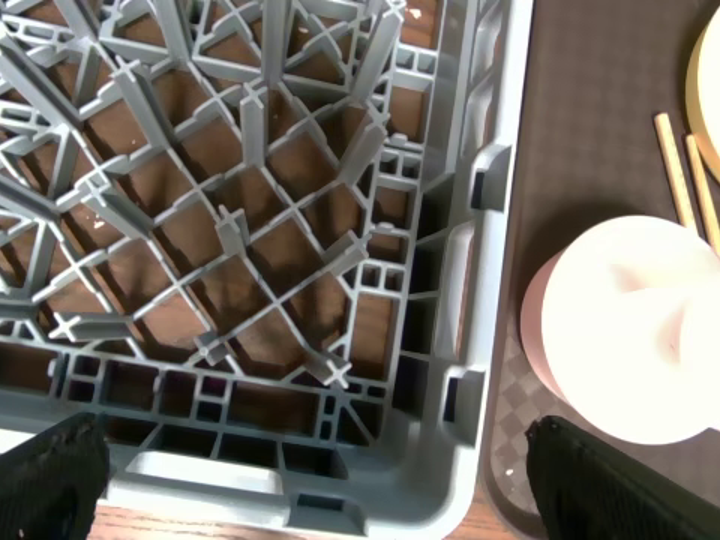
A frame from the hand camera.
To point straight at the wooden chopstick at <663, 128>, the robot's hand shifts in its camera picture up.
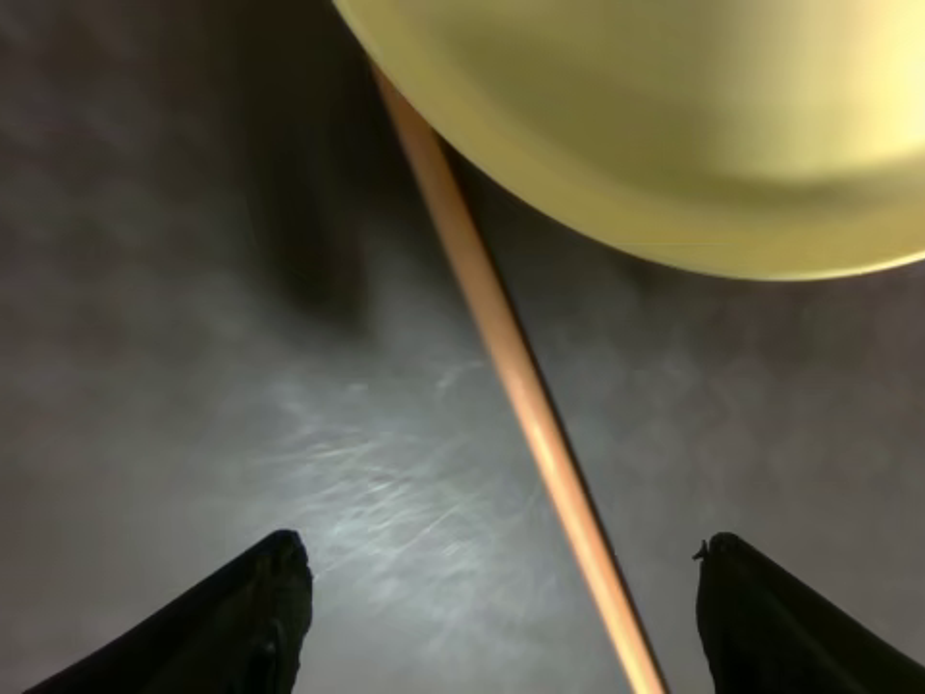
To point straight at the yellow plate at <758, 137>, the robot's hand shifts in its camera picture up.
